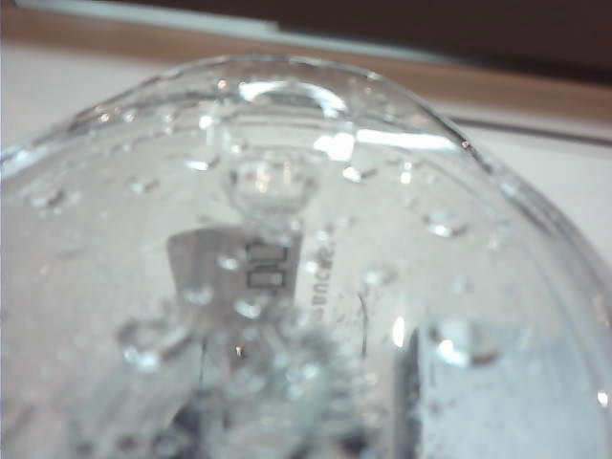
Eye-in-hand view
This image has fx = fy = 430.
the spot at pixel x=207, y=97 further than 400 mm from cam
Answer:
Yes.
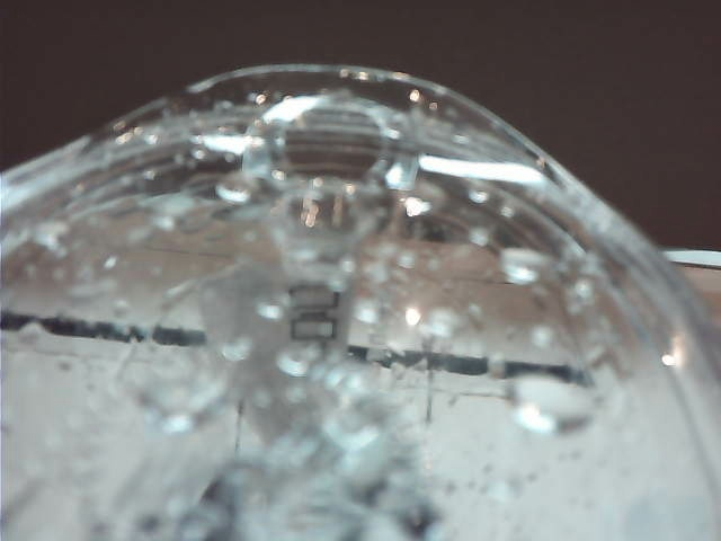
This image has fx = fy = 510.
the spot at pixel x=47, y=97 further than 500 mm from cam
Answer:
No.
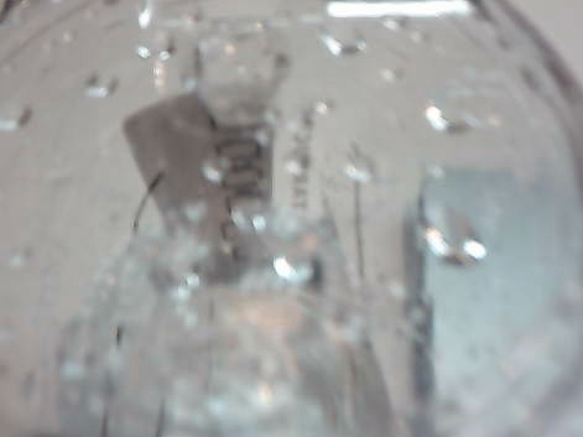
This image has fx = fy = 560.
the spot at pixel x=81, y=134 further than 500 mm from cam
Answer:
No.
